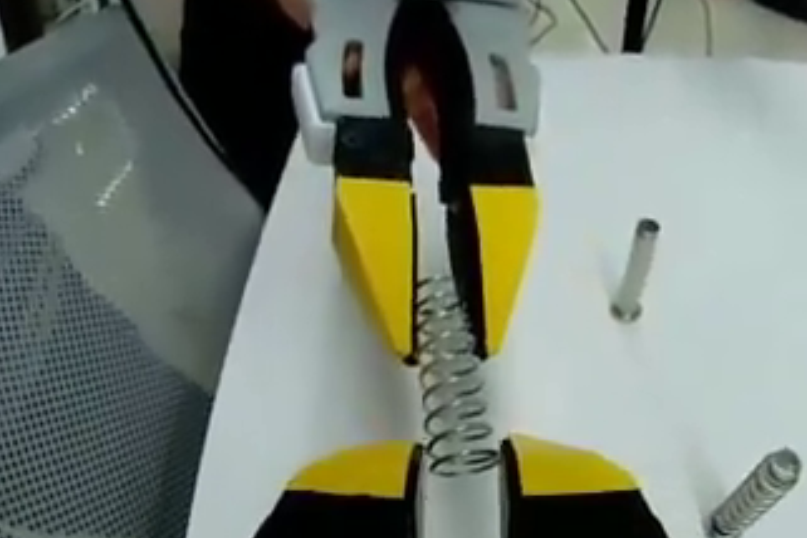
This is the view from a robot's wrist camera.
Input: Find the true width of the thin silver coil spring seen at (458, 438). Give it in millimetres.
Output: 15 millimetres.
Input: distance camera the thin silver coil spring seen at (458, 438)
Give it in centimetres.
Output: 12.0 centimetres.
